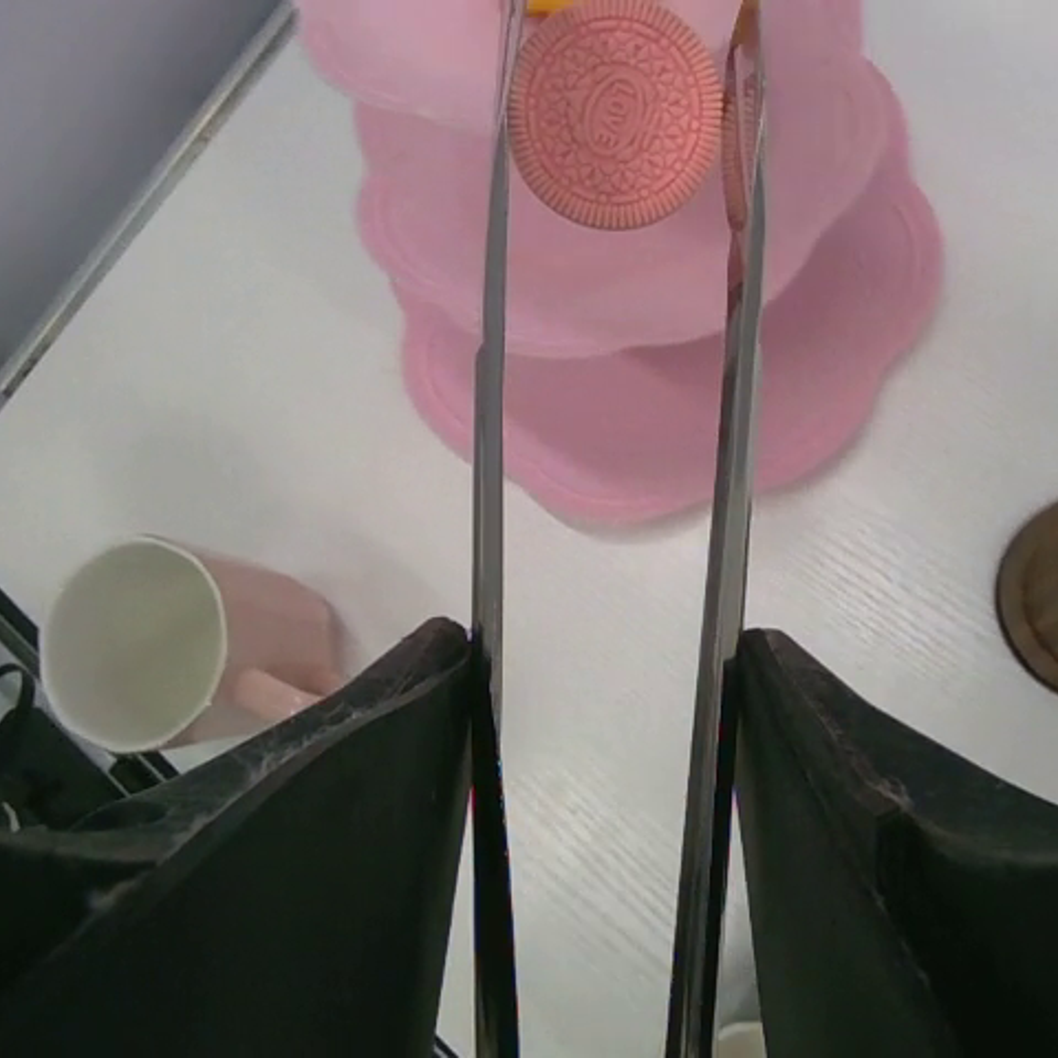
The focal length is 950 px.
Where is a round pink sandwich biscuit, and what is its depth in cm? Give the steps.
Pixel: (618, 111)
Edges: (510, 115), (721, 115)
Size in pixels = 721 - 510 = 211 px
Actual size: about 3.3 cm
Depth = focal length * actual size / size in pixels = 950 * 3.3 / 211 = 14.9 cm
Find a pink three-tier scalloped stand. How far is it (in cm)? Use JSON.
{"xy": [642, 417], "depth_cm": 44.4}
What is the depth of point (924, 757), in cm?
9.1
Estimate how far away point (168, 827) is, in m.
0.069
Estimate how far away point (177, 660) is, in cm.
43.1
